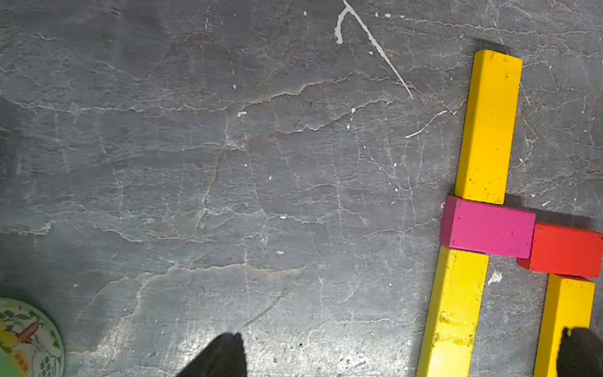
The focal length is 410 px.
1. whats closer to the camera pixel (494, 322) or pixel (74, 77)
A: pixel (494, 322)
B: pixel (74, 77)
B
2. From where this photo was taken, how far away is pixel (422, 266)?
A: 46 centimetres
B: 26 centimetres
B
3. Quick one: depth of pixel (223, 142)?
A: 14 centimetres
B: 24 centimetres
B
